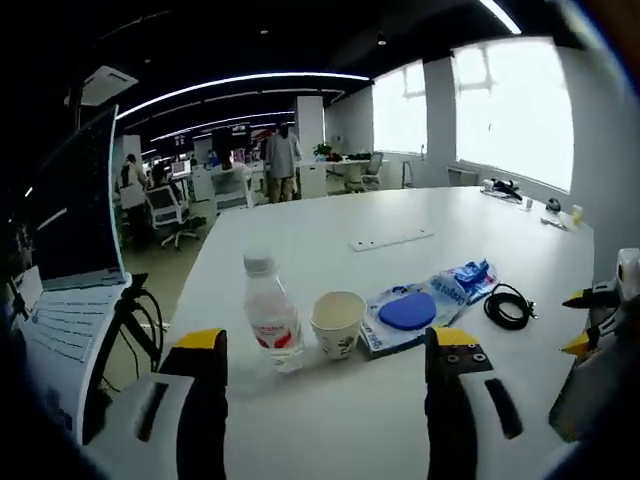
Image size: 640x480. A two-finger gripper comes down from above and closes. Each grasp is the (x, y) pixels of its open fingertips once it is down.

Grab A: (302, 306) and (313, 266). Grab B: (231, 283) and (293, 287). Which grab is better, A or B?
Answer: B

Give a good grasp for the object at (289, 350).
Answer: [[227, 286], [300, 281]]

